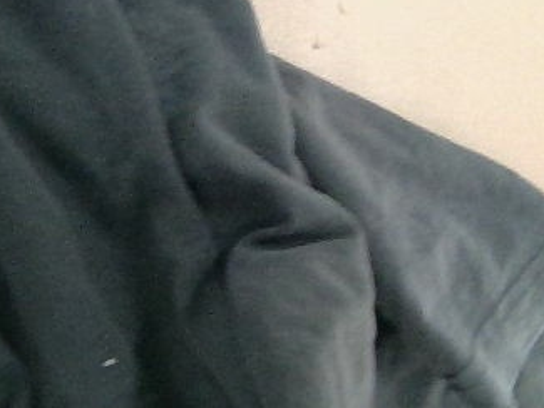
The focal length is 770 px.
**Question:** I'm trying to tell which is farther from the camera, the spot at 72,15 or the spot at 369,146.
**Answer:** The spot at 369,146.

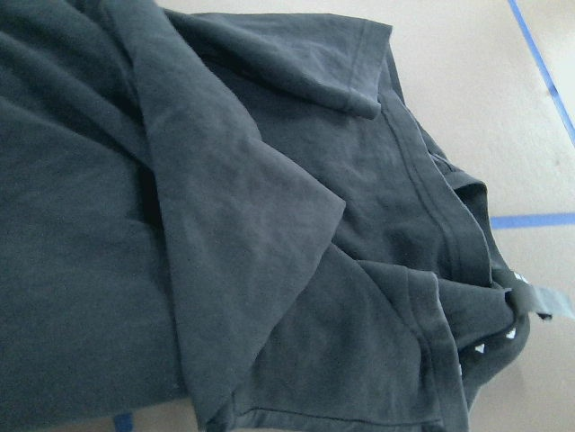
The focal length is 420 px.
**Question:** I'm trying to tell which is farther from the camera, the spot at 300,95 or the spot at 193,393.
**Answer:** The spot at 300,95.

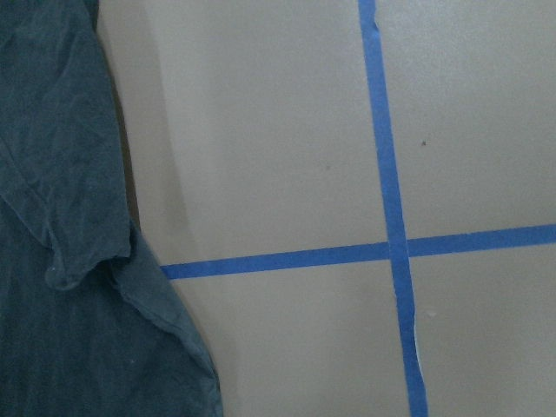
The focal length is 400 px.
**Question:** I'm trying to tell which is farther from the camera, the spot at 455,34 or the spot at 62,109.
**Answer:** The spot at 62,109.

